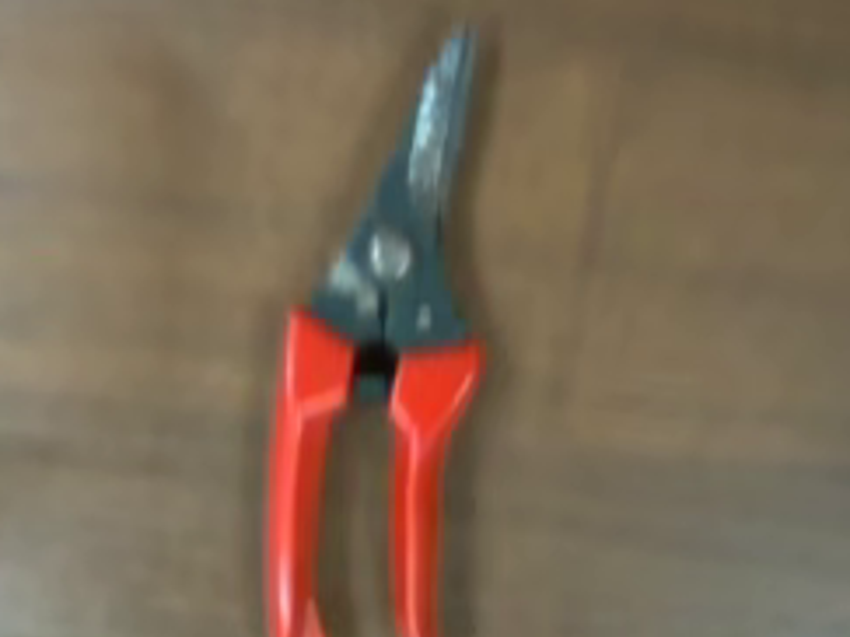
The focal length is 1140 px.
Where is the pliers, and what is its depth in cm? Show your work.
Location: (376, 344)
Edges: (284, 340), (481, 366)
Span in pixels = √((481 − 284)² + (366 − 340)²) = 199 px
Real span ≈ 5.1 cm
Distance from the camera = focal length × real span / span in pixels = 1140 × 5.1 / 199 = 29.2 cm
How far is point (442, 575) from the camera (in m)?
0.314
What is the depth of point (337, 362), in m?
0.291
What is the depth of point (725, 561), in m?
0.313
